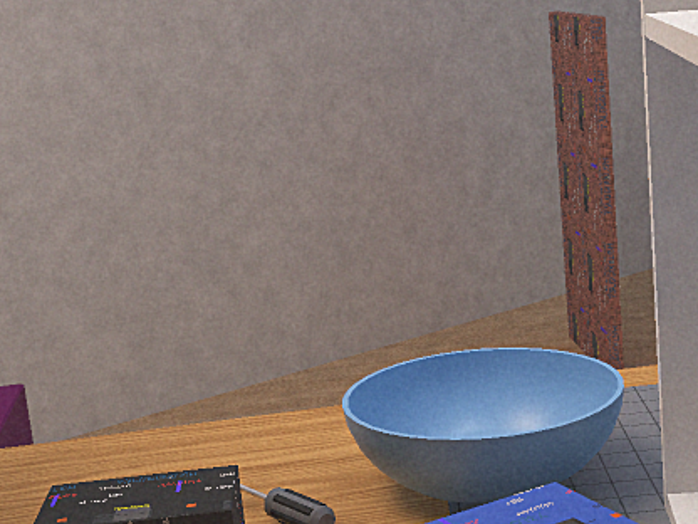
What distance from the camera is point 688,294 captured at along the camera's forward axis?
0.655 meters

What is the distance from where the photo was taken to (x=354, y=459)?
2.652 feet

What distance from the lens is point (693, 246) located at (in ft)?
2.129

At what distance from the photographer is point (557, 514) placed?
50.5 cm

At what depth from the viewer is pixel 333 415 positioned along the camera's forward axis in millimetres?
891

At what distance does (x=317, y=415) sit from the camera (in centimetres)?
89.4

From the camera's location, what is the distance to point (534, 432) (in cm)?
66.7
